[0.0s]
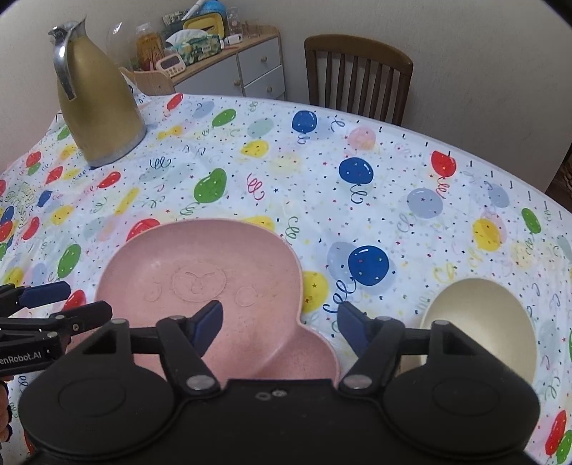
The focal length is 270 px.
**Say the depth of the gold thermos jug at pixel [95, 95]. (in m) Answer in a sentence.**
In this image, the depth of the gold thermos jug at pixel [95, 95] is roughly 0.299 metres.

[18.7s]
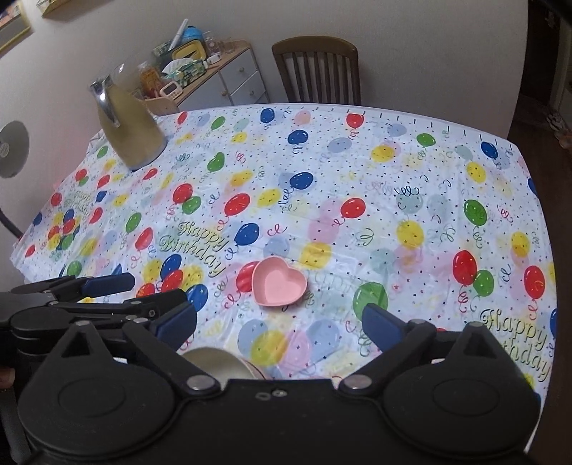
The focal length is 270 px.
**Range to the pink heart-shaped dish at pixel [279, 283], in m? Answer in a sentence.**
Along the camera's viewing axis, the pink heart-shaped dish at pixel [279, 283] is 0.351 metres out.

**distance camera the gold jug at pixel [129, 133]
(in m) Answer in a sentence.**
The gold jug at pixel [129, 133] appears at a camera distance of 0.546 metres.

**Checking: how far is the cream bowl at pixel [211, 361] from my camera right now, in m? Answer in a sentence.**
The cream bowl at pixel [211, 361] lies at roughly 0.237 metres from the camera.

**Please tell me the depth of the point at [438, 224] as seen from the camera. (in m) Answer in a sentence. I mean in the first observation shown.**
The point at [438, 224] lies at roughly 0.249 metres from the camera.

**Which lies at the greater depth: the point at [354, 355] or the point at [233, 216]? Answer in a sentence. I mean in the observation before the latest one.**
Between the point at [354, 355] and the point at [233, 216], the more distant from the lens is the point at [233, 216].

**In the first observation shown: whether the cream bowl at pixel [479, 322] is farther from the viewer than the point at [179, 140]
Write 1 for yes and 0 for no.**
0

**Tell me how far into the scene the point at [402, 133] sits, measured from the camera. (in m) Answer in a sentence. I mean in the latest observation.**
The point at [402, 133] is at a depth of 0.446 metres.

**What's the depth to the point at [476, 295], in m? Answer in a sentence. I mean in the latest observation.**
Looking through the camera, the point at [476, 295] is about 0.264 metres away.

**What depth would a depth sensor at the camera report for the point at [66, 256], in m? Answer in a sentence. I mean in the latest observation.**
The camera sees the point at [66, 256] at a depth of 0.525 metres.

